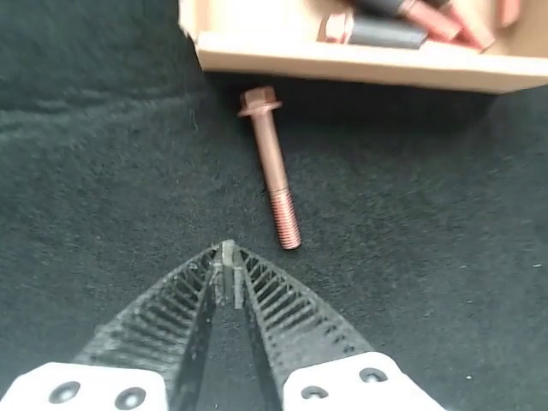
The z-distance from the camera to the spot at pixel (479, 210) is 18.6 centimeters.
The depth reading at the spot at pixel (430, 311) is 19.1 centimeters.
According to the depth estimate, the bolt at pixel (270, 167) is 16.7 centimeters from the camera.
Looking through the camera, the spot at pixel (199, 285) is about 11.0 centimeters away.
